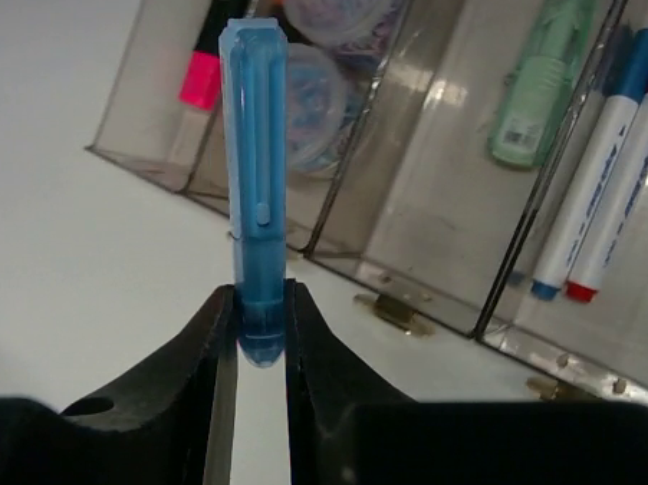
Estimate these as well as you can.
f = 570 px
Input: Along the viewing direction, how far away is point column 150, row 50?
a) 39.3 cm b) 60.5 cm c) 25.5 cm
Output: a
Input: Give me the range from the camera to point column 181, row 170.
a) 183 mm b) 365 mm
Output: b
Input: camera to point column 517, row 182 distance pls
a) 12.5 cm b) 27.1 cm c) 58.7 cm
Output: b
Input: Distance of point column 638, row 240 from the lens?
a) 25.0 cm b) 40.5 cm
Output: a
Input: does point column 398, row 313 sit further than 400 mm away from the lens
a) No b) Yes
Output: a
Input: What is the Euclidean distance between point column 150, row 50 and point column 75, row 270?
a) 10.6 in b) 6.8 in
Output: b
